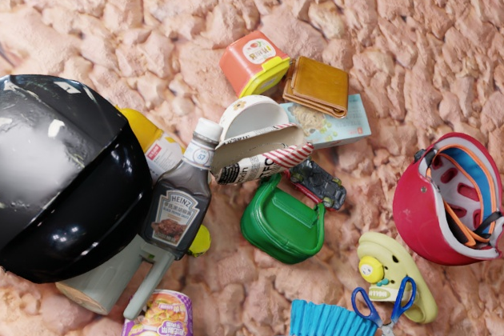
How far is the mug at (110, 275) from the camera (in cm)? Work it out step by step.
Opposite edges: (82, 307), (174, 255)
Physical size ~ 13.8 cm
Size in pixels = sqrt((174 - 82)**2 + (307 - 255)**2) = 106 px
Focal length ~ 730 px
Distance = focal length * physical size / size in pixels = 730 * 13.8 / 106 = 95.0 cm
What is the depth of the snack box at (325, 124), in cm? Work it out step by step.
Opposite edges: (290, 120), (365, 110)
Physical size ~ 12.6 cm
Size in pixels = sqrt((365 - 290)**2 + (120 - 110)**2) = 76 px
Distance = focal length * physical size / size in pixels = 730 * 12.6 / 76 = 121.0 cm
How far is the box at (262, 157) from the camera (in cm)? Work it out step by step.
Opposite edges: (211, 171), (311, 144)
Physical size ~ 15.6 cm
Size in pixels = sqrt((311 - 211)**2 + (171 - 144)**2) = 104 px
Distance = focal length * physical size / size in pixels = 730 * 15.6 / 104 = 109.5 cm
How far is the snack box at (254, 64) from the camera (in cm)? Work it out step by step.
Opposite edges: (233, 90), (289, 57)
Physical size ~ 10.3 cm
Size in pixels = sqrt((289 - 233)**2 + (90 - 57)**2) = 65 px
Distance = focal length * physical size / size in pixels = 730 * 10.3 / 65 = 115.7 cm
